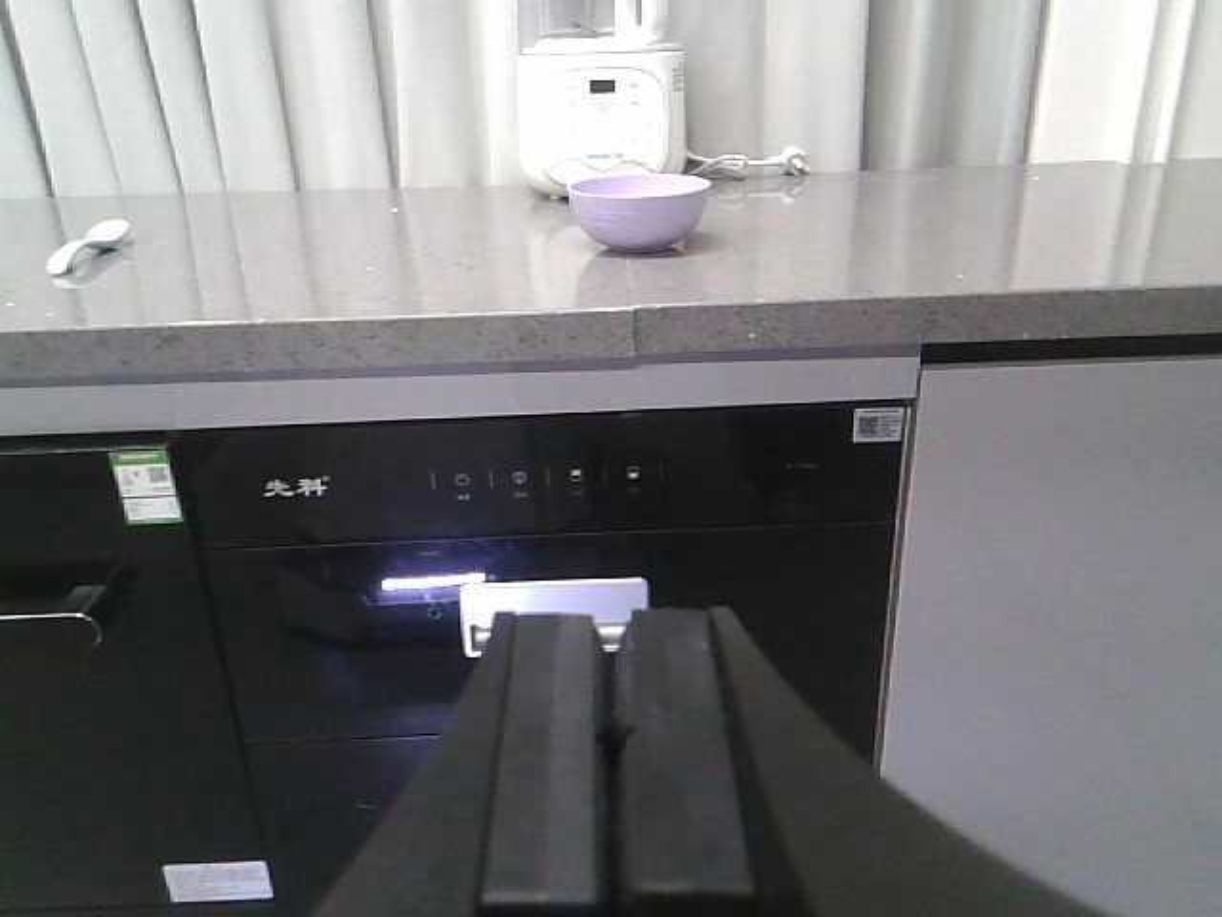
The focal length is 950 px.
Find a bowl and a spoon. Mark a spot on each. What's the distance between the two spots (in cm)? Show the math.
Bowl: pixel (625, 211), depth ≈ 83.7 cm
Spoon: pixel (104, 237), depth ≈ 95.7 cm
Gap across the image ≈ 52.2 cm
Depth gap = 95.7 - 83.7 = 12.0 cm
Distance = √(gap across the image² + depth gap²) = √(52.2² + 12.0²) = 53.6 cm
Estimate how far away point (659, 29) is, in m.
1.10
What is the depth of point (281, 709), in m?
0.87
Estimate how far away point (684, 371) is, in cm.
74.6
